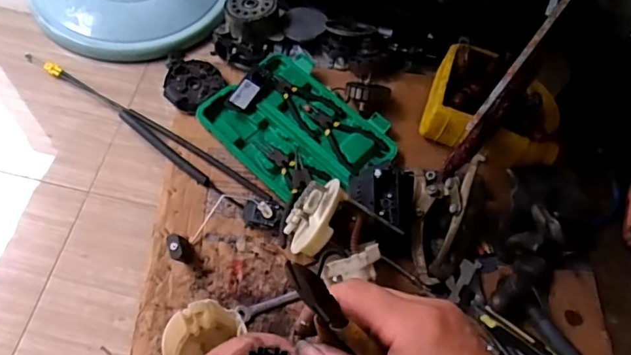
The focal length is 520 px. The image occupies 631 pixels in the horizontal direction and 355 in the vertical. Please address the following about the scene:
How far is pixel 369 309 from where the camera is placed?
0.250 m

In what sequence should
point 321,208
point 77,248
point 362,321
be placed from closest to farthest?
point 362,321, point 321,208, point 77,248

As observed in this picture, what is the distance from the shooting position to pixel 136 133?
89.7cm

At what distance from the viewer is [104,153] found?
2.859ft

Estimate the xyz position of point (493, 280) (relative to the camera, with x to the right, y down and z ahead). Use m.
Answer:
(0.278, 0.161, 0.819)

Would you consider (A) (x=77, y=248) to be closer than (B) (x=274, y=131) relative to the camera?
Yes

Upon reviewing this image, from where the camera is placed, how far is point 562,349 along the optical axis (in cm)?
75.4

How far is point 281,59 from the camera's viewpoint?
97.6cm

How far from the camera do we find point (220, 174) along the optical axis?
2.817 feet

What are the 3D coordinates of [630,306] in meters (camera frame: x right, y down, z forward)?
(0.500, 0.204, 0.833)

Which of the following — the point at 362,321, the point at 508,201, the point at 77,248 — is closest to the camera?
the point at 362,321

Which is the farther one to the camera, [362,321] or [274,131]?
[274,131]

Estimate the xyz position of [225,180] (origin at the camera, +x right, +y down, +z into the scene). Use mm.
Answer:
(-149, 5, 854)

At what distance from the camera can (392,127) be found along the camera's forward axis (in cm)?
93.5

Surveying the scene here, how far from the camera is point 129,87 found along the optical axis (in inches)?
37.44

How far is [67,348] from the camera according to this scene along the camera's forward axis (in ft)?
2.346

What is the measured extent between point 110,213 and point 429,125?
54.5 centimetres

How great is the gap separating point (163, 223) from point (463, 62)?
57.5 centimetres

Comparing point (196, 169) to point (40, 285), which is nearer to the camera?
point (40, 285)

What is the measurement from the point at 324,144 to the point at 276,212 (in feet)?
0.517

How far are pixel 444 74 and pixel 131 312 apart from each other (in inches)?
25.08

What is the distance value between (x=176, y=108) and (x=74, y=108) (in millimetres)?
181

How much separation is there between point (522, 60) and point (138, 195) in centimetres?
62.0
